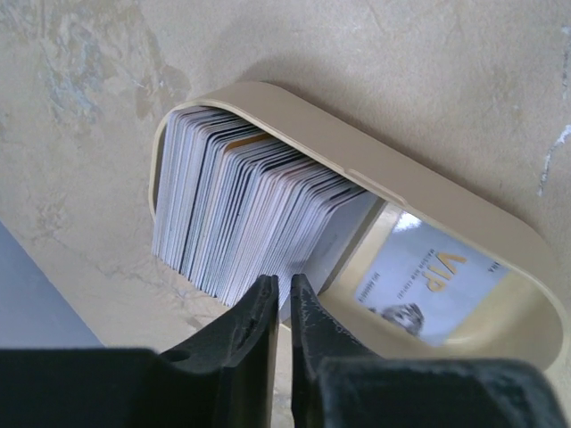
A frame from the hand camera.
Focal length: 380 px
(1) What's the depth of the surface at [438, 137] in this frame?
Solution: Approx. 6.2 inches.
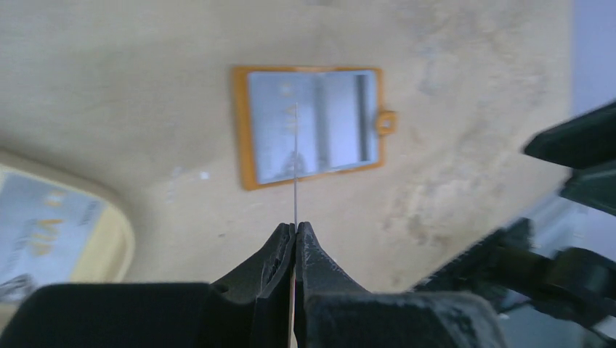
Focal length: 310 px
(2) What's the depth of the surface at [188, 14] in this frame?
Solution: Approx. 9.1 inches.
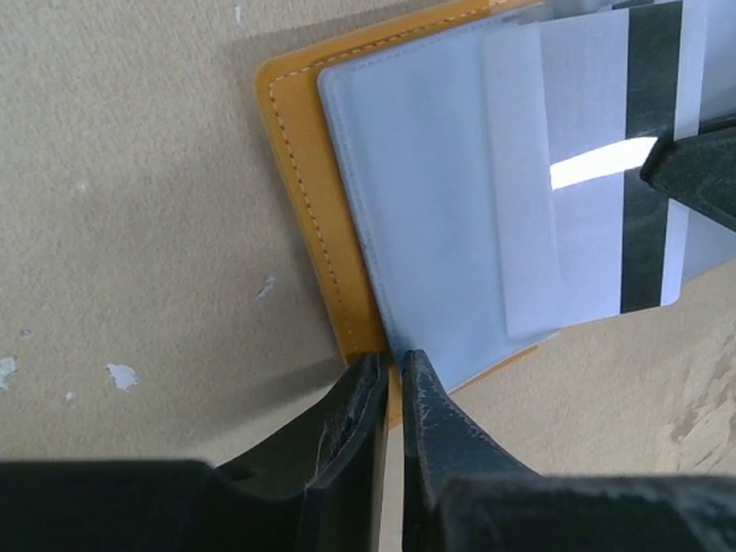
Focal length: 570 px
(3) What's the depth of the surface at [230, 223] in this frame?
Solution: Approx. 5.0 inches.
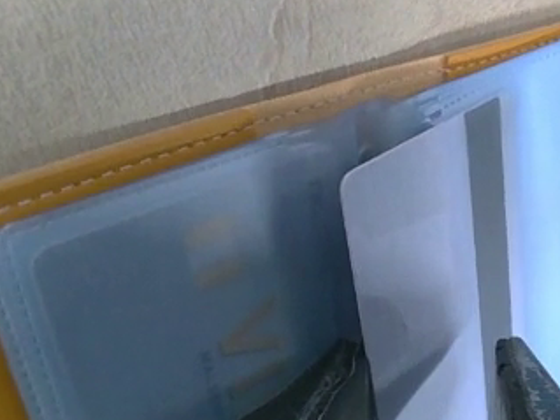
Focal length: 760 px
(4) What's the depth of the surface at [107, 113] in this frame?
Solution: Approx. 4.9 inches.
